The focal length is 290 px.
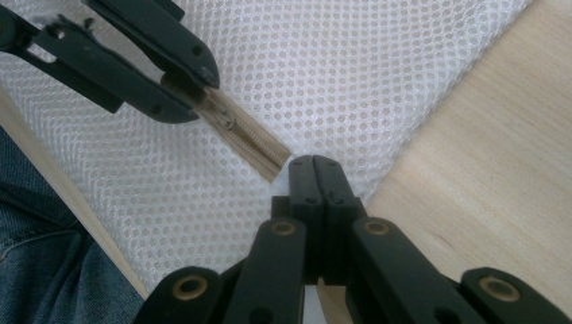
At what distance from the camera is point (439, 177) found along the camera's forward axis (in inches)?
4.31

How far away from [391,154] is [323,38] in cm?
5.6

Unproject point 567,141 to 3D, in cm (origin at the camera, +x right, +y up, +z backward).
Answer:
(10.2, 0.7, -10.5)

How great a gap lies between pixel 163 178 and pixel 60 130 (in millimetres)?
53

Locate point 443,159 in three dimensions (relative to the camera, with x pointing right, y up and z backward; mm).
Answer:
(59, 1, -110)

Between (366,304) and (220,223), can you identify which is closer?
(366,304)

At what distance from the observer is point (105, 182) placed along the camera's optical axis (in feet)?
0.389

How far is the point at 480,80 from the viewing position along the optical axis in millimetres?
112

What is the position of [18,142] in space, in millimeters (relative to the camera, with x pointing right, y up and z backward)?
(-127, 9, -139)

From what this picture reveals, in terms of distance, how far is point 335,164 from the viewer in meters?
0.089

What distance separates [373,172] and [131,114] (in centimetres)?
10.0

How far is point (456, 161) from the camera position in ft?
0.359

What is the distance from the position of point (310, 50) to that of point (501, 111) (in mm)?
77

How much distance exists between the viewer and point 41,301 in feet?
0.604

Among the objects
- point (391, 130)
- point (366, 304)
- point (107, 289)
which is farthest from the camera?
point (107, 289)

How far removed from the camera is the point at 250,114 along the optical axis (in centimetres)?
11.8

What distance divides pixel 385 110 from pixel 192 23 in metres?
0.090

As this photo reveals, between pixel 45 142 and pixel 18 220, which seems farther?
pixel 18 220

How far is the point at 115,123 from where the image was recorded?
0.404ft

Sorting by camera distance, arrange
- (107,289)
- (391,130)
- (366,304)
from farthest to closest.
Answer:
(107,289) → (391,130) → (366,304)

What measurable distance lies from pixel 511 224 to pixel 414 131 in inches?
1.85

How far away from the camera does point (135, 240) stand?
0.364 ft

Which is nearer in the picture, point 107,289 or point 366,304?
point 366,304
